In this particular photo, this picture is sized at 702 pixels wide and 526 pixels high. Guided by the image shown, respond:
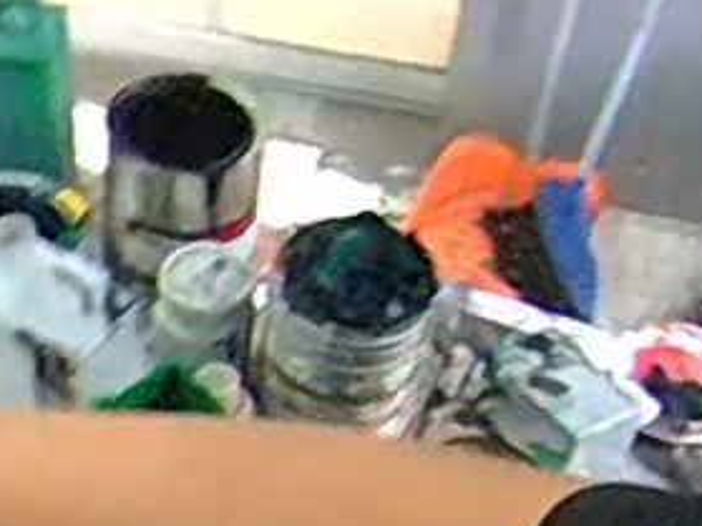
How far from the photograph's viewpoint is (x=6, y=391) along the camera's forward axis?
0.79 m

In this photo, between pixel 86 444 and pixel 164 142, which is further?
pixel 164 142

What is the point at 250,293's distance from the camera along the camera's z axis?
0.92m

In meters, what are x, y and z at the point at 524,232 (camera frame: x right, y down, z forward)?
(0.278, -0.048, 2.433)

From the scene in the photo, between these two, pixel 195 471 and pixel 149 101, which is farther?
pixel 149 101

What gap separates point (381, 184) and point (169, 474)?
205.9 cm

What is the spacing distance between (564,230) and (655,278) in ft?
0.58

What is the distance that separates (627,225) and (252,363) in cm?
153.7

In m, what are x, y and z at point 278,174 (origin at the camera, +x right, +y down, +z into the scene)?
(-0.123, -0.148, 2.491)

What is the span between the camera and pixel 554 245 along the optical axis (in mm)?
2417

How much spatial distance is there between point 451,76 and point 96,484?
2.52 meters

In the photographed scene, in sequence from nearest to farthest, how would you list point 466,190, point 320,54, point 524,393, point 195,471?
1. point 195,471
2. point 524,393
3. point 466,190
4. point 320,54

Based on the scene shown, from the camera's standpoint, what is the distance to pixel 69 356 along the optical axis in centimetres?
78.1

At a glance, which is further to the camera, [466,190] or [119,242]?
[466,190]

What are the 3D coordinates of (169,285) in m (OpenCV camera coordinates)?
(-0.117, 0.014, 0.948)

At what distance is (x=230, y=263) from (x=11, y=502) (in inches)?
21.06

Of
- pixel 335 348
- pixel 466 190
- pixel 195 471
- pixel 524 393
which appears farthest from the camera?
pixel 466 190

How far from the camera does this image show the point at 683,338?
1097mm

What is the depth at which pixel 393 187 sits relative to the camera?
249.4 cm

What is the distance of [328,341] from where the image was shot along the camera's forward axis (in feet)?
2.95

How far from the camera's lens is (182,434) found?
1.493 feet

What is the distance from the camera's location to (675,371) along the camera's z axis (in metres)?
1.08

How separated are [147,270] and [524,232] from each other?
4.985 ft
